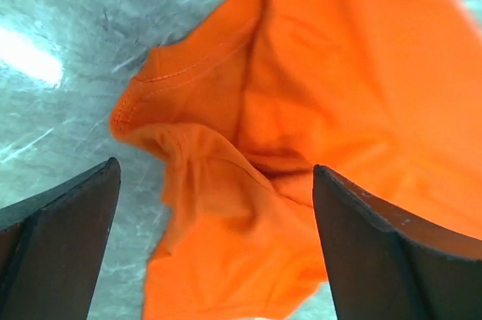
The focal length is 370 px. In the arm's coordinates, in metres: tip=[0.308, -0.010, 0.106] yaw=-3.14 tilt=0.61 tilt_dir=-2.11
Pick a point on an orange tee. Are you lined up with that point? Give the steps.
Orange tee: pixel (341, 60)
Spot straight below the gripper: (183, 122)
Gap right in the picture: about 0.107 m
Gap up in the picture: about 0.027 m
Picture right, in the arm's axes = (cos(yaw), sin(yaw)) = (cos(-3.14), sin(-3.14)) = (-1.000, -0.002)
Picture up, in the arm's axes = (-sin(yaw), cos(yaw)) = (0.002, -1.000)
Move = gap right * picture right + gap up * picture up = 0.107 * (-1.000, -0.002) + 0.027 * (0.002, -1.000) = (-0.107, -0.027) m
New position = tip + move = (0.308, -0.010) + (-0.107, -0.027) = (0.201, -0.037) m
Length of the move = sqrt((-0.107)^2 + (-0.027)^2) = 0.110 m
Lined up (within 0.02 m)? 0.110 >= 0.02, so no
